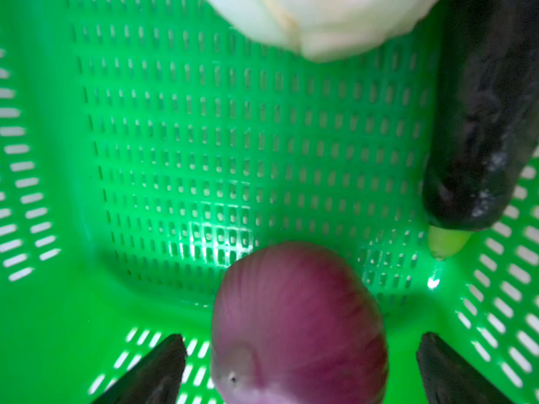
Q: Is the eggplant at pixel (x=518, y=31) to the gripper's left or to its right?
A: Right.
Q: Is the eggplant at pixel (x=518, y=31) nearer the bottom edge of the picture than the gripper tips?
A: No.
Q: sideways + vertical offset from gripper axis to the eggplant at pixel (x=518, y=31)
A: 5.9 cm right and 9.6 cm up.
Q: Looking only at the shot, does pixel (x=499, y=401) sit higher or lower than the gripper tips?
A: Lower.
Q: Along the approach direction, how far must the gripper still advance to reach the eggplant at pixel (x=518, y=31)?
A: Around 1.6 cm.
